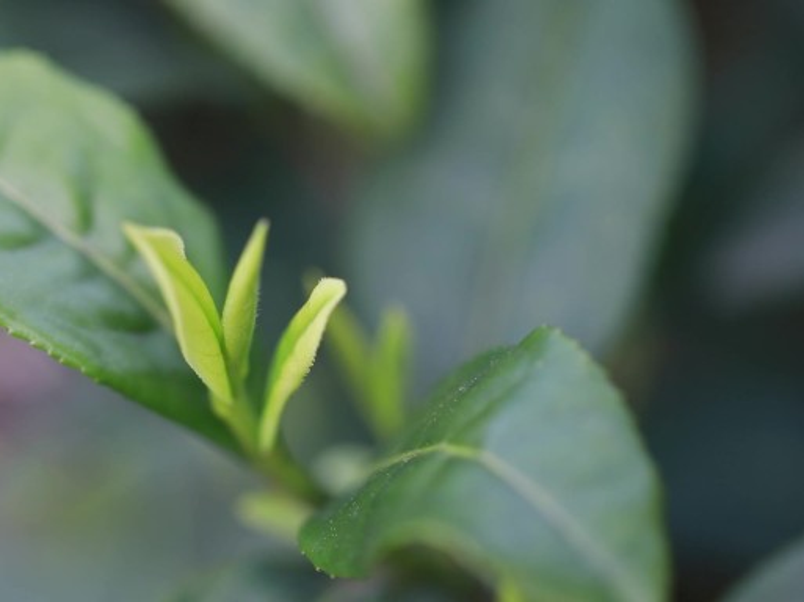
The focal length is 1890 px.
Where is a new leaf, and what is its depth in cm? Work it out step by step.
Position in the image: (296, 355)
Opposite edges: (259, 447), (331, 279)
Size in pixels = √((331 − 259)² + (447 − 279)²) = 183 px
Real size ≈ 1.9 cm
Distance from the camera = focal length × real size / size in pixels = 1890 × 1.9 / 183 = 19.6 cm
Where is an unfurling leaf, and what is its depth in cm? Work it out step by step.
Position in the image: (187, 306)
Opposite edges: (151, 228), (229, 403)
Size in pixels = √((229 − 151)² + (403 − 228)²) = 192 px
Real size ≈ 2.0 cm
Distance from the camera = focal length × real size / size in pixels = 1890 × 2.0 / 192 = 19.7 cm
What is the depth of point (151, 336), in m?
0.22
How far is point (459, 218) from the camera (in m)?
0.30
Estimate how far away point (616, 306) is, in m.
0.28
